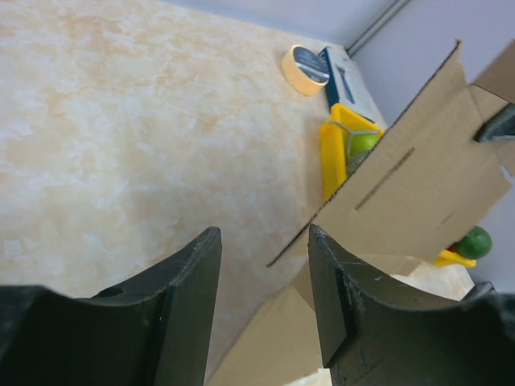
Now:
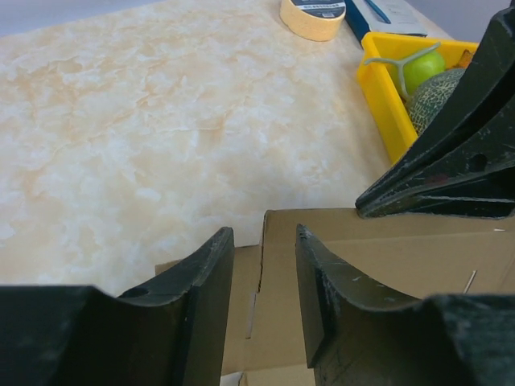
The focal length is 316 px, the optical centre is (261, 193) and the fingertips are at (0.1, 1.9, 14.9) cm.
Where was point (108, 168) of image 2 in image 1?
[120, 116]
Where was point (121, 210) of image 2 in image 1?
[121, 151]
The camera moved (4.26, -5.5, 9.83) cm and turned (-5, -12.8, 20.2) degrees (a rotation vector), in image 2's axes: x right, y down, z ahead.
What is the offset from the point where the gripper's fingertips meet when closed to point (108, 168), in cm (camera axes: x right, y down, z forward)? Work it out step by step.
Same point in image 1: (120, 116)
Lens distortion: small
Corrected for the turn = (120, 116) rotated by (5, 12.8, -20.2) degrees = (174, 133)
Parallax in x = 174 - 108 = 66 px
Pixels from centre = 174 - 261 = -87 px
Depth = (focal length × move right - pixels from centre × move ahead) / parallax = (316 × 4.26 - (-87) × 9.83) / 66 = (1346.16 - (-855.21)) / 66 = 2201.37 / 66 = 33.4 cm
Right of the camera ≈ -16.3 cm
Down from the camera ≈ -2.7 cm
Offset = (right, down, depth) - fingertips = (-16.3, -2.7, 33.4) - (0.1, 1.9, 14.9) = (-16.4, -4.6, 18.5) cm
If I closed now, would that point be between the fingertips? no
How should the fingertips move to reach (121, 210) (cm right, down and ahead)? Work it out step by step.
Same point in image 1: (121, 151)
Lens distortion: small
Corrected for the turn = (121, 151) rotated by (5, 12.8, -20.2) degrees = (187, 163)
Parallax in x = 187 - 121 = 66 px
Pixels from centre = 187 - 261 = -74 px
Depth = (focal length × move right - pixels from centre × move ahead) / parallax = (316 × 4.26 - (-74) × 9.83) / 66 = (1346.16 - (-727.42)) / 66 = 2073.58 / 66 = 31.4 cm
Right of the camera = (x - centre x) × depth / focal length = (121 - 261) × 31.4 / 316 = -13.9 cm
Down from the camera = (y - centre y) × depth / focal length = (210 - 193) × 31.4 / 316 = 1.7 cm
Offset = (right, down, depth) - fingertips = (-13.9, 1.7, 31.4) - (0.1, 1.9, 14.9) = (-14.0, -0.2, 16.5) cm
If I closed now, would that point be between the fingertips? no
